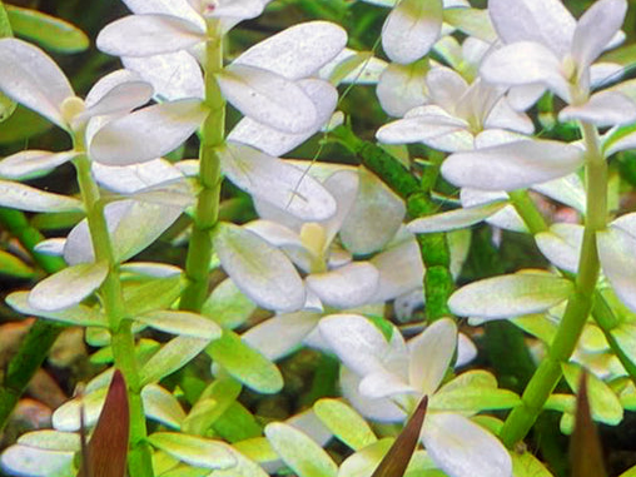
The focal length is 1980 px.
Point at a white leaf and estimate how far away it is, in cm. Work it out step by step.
Location: (512, 164)
Edge pixels: (442, 173), (581, 157)
Apparent span = sqrt((581 - 442)^2 + (173 - 157)^2) = 140 px
Real span ≈ 1.3 cm
Depth = focal length * real span / apparent span = 1980 * 1.3 / 140 = 18.4 cm
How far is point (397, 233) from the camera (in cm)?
24.3
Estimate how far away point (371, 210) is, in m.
0.24
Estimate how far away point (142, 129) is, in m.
0.20
